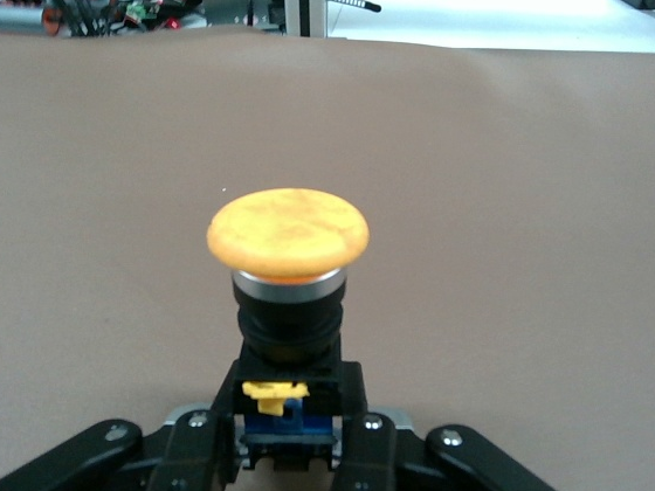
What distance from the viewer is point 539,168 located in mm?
297

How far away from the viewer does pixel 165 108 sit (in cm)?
36.6

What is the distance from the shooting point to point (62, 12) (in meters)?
0.53

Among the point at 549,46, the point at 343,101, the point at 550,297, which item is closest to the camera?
the point at 550,297

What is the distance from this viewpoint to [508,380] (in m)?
0.18

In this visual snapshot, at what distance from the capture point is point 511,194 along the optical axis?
27.4 centimetres

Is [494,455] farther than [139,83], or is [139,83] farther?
[139,83]

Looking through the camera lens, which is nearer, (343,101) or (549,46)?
(343,101)

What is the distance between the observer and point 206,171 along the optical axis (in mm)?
293

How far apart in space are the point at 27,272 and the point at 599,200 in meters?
0.32

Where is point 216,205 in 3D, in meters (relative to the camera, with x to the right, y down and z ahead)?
(-0.065, -0.024, 0.265)

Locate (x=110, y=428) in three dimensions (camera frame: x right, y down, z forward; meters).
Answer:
(-0.054, 0.046, 0.112)

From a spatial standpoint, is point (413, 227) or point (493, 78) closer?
point (413, 227)

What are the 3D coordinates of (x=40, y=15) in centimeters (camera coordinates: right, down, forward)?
(-35.2, -28.1, 54.3)

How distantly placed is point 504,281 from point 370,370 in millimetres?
85

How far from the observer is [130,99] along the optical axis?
37.8cm

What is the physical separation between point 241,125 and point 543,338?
9.99 inches

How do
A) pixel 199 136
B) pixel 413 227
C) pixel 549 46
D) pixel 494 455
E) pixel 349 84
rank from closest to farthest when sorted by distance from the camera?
pixel 494 455, pixel 413 227, pixel 199 136, pixel 349 84, pixel 549 46

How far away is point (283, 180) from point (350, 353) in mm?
135

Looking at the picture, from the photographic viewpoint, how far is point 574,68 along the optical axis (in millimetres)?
438

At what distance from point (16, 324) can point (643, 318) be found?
27.7cm

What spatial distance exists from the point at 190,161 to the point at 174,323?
14.0cm

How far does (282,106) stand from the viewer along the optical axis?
369 millimetres
